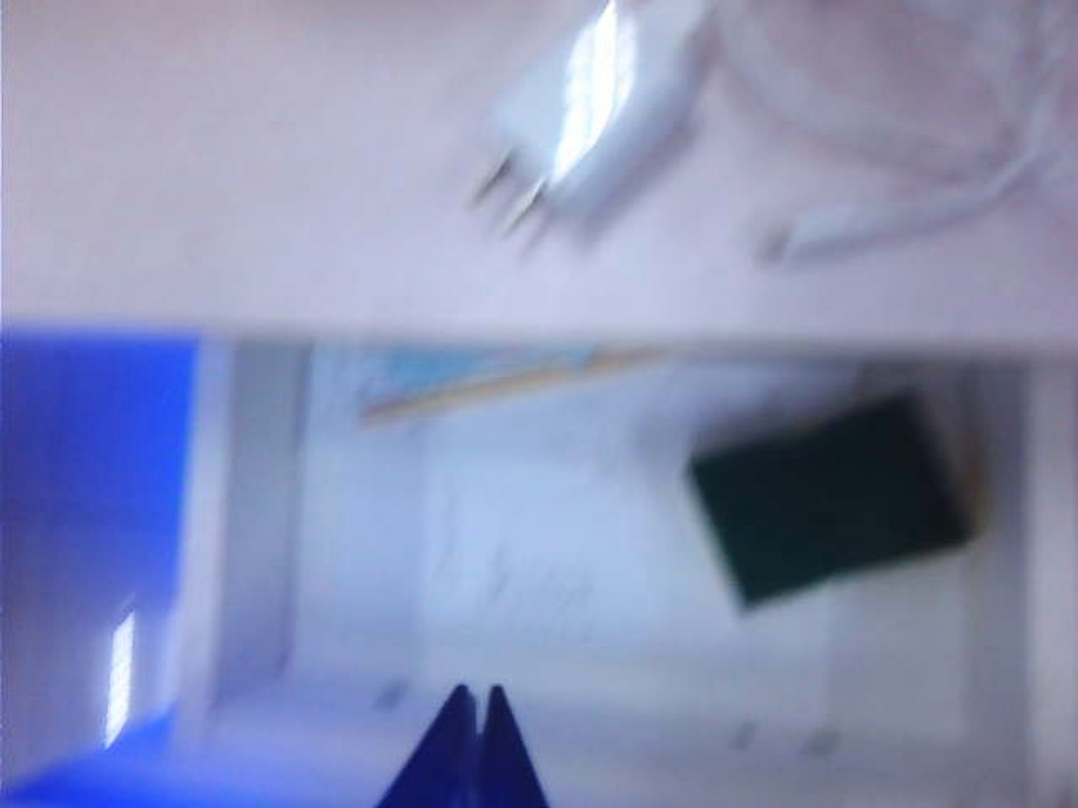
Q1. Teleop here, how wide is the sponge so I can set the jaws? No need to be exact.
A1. 7 cm

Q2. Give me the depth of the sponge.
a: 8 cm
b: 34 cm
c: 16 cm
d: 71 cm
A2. b

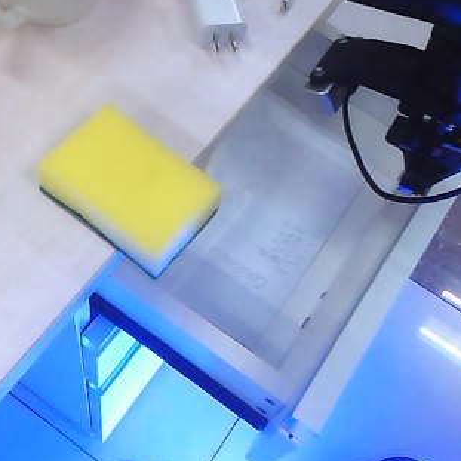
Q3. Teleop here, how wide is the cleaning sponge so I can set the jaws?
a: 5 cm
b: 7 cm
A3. b

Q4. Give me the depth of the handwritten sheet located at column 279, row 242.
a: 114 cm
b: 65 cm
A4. b

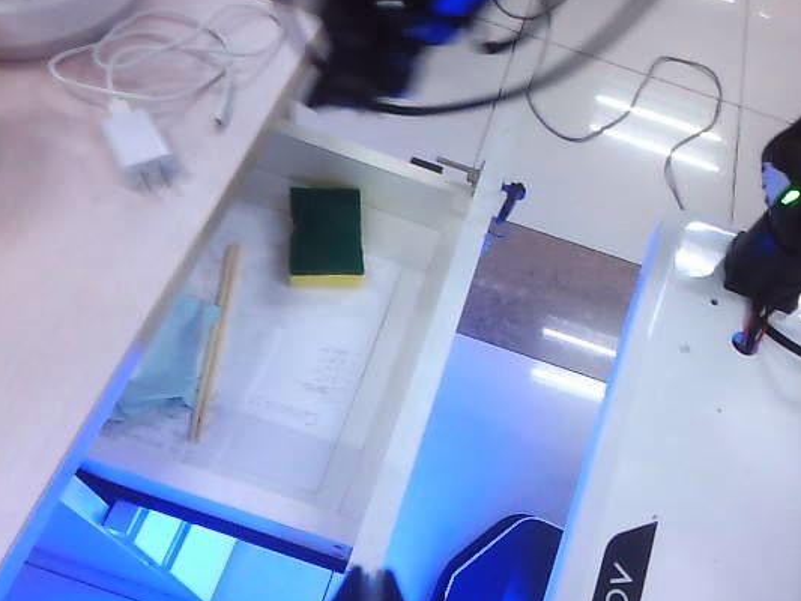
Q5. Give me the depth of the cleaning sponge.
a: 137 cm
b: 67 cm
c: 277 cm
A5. b

